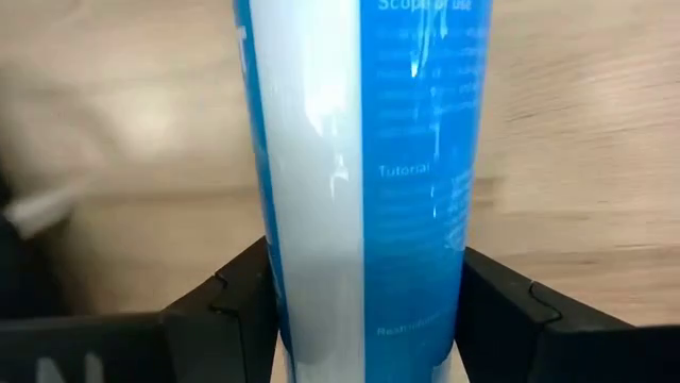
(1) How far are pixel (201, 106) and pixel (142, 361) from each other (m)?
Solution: 0.083 m.
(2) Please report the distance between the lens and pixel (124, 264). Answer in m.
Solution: 0.134 m.
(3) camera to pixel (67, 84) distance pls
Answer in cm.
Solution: 10.7 cm.
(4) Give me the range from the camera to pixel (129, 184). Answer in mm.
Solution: 119 mm.
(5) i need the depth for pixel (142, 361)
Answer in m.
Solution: 0.036 m.
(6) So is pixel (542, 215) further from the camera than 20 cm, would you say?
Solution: No.
